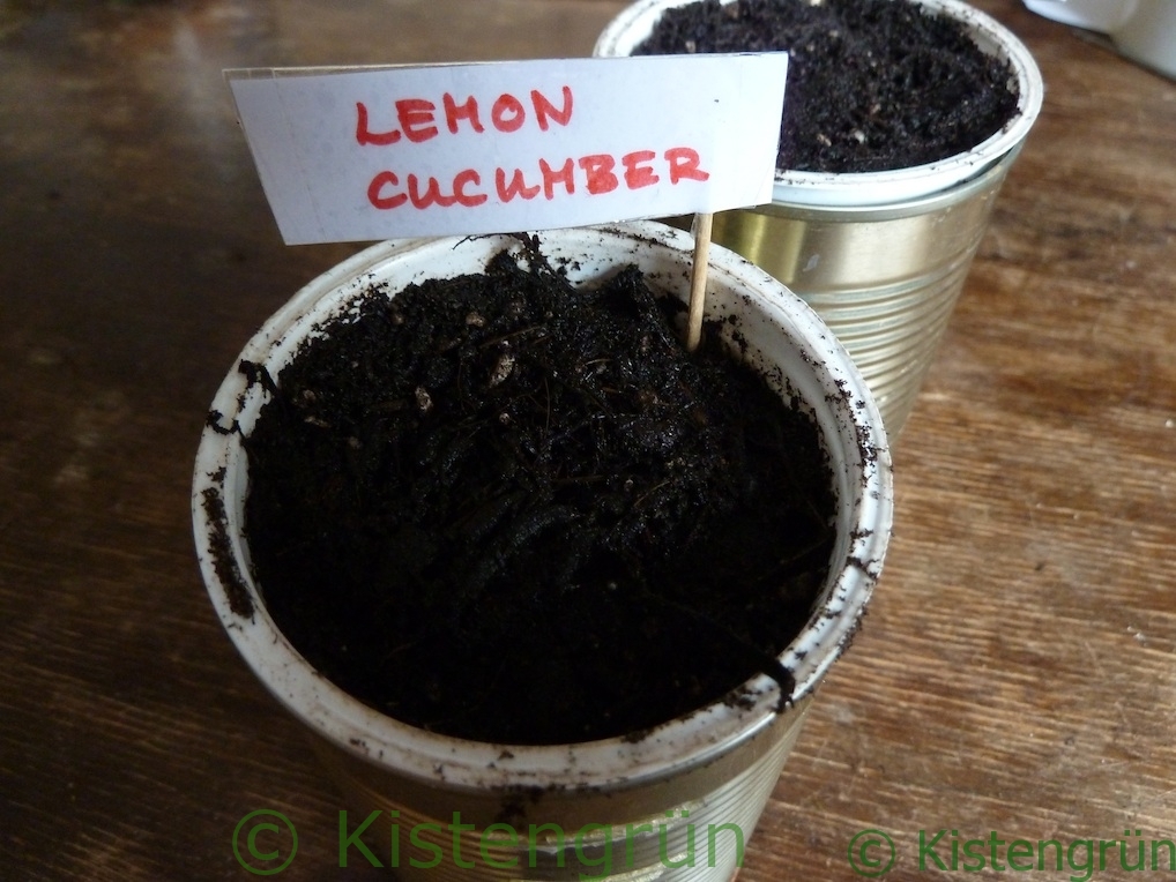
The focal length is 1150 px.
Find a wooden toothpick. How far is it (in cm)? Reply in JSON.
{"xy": [699, 277], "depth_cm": 13.0}
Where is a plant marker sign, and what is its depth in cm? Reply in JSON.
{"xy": [508, 142], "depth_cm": 11.0}
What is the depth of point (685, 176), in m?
0.117
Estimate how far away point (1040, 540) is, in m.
0.192
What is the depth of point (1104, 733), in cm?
16.9
